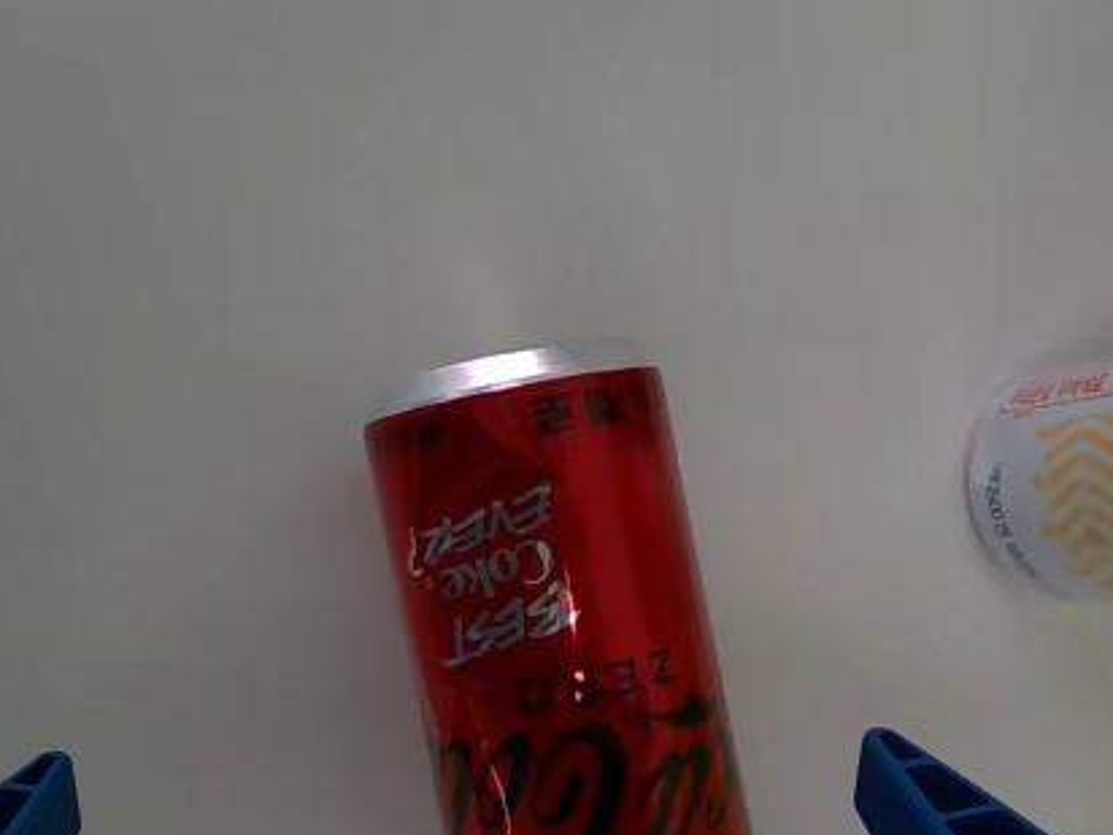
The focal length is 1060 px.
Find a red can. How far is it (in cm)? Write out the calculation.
Pixel: (541, 549)
Opposite edges: (426, 715), (715, 658)
Size in pixels = sqrt((715 - 426)**2 + (715 - 658)**2) = 295 px
Actual size ~ 4.8 cm
Depth = focal length * actual size / size in pixels = 1060 * 4.8 / 295 = 17.2 cm
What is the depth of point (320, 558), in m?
0.206
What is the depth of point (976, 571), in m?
0.235
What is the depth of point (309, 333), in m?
0.208
